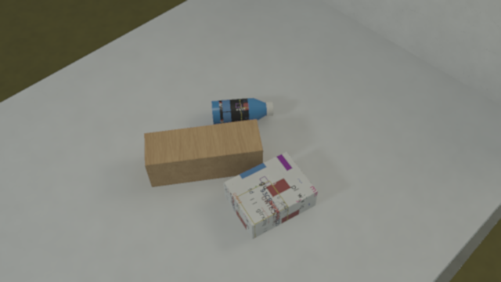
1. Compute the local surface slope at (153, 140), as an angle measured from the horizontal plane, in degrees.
0
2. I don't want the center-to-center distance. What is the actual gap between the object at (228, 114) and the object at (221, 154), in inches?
1.6
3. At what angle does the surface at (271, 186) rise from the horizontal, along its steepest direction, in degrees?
0
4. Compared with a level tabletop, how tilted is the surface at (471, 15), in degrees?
90
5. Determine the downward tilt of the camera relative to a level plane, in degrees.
52
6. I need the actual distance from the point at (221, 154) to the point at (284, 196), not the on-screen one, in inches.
5.3
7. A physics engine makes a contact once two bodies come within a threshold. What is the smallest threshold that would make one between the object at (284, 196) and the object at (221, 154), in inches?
0.4
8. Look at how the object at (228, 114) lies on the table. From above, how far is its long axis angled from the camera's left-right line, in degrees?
5
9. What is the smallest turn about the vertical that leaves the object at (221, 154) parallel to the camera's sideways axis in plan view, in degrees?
8
